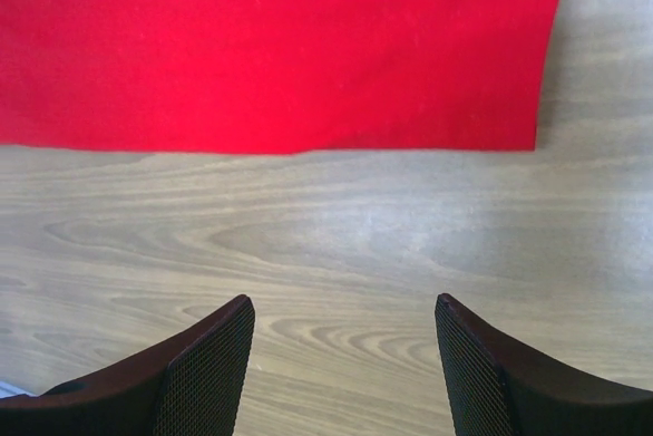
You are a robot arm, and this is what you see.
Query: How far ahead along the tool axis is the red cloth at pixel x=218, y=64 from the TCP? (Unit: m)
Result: about 0.162 m
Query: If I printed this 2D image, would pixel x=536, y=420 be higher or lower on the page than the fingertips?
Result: lower
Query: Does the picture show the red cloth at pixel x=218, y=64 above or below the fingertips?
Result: above
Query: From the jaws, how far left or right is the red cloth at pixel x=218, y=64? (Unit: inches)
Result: 2.9 in to the left
